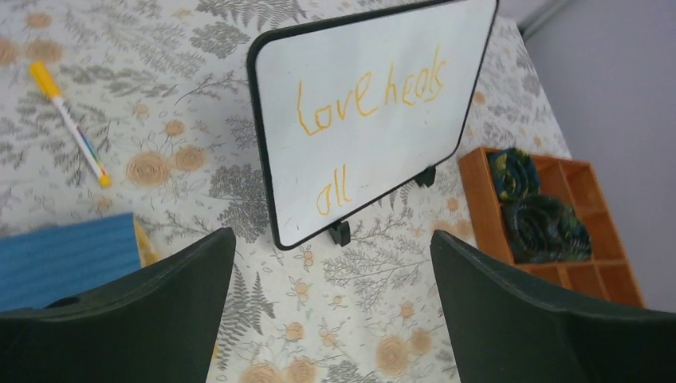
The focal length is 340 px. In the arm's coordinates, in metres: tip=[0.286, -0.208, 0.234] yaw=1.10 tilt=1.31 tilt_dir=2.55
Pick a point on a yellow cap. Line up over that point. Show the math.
Yellow cap: at (38, 69)
Where the gripper would land: (247, 298)
Gap right in the picture ≈ -0.222 m
Gap up in the picture ≈ 0.199 m
Picture right, in the arm's axes = (cos(yaw), sin(yaw)) = (cos(1.10), sin(1.10)) = (0.454, 0.891)
Picture up, in the arm's axes = (-sin(yaw), cos(yaw)) = (-0.891, 0.454)
Move = gap right × picture right + gap up × picture up = -0.222 × (0.454, 0.891) + 0.199 × (-0.891, 0.454) = (-0.278, -0.107) m
New position = tip + move = (0.286, -0.208) + (-0.278, -0.107) = (0.008, -0.315) m
Distance to move = √((-0.278)² + (-0.107)²) = 0.298 m
Lined up before moving (within 0.02 m)? 0.298 ≥ 0.02, so no
